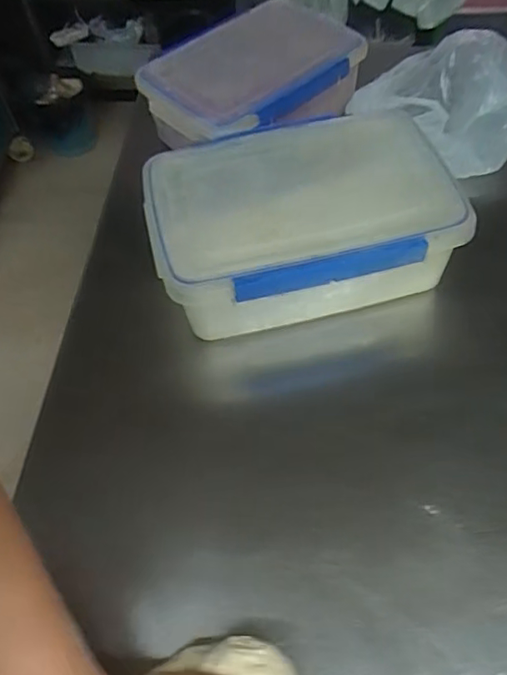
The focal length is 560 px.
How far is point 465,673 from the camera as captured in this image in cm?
40.1

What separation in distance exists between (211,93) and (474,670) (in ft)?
2.133

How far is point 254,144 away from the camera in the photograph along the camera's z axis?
62.1 centimetres

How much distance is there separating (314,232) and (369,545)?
29.3 cm

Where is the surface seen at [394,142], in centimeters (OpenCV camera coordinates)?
(14.7, -20.3, 59.4)

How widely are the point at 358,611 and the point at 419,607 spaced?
0.159 ft

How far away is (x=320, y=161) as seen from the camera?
589mm

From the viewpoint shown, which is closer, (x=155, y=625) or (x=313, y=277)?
(x=155, y=625)

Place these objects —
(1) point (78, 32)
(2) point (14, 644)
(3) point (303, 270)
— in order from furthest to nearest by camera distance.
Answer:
(1) point (78, 32)
(3) point (303, 270)
(2) point (14, 644)

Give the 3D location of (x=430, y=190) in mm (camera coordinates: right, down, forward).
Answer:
(172, -142, 551)

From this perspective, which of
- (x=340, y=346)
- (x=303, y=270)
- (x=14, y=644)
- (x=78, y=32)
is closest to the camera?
(x=14, y=644)

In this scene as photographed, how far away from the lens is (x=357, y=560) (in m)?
0.456

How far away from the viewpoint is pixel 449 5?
1662 millimetres

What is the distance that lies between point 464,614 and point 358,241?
1.098 feet

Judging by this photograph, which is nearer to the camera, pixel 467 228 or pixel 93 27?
pixel 467 228

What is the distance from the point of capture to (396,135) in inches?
23.59

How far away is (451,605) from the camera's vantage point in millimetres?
430

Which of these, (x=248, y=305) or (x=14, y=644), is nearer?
(x=14, y=644)

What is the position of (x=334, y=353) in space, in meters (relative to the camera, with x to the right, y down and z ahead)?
(0.095, 0.019, 0.654)

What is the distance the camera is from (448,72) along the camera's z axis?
0.722 metres

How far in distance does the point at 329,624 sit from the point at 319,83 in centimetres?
59.8

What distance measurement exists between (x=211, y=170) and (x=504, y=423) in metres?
0.395

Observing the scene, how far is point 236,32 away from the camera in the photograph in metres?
0.747
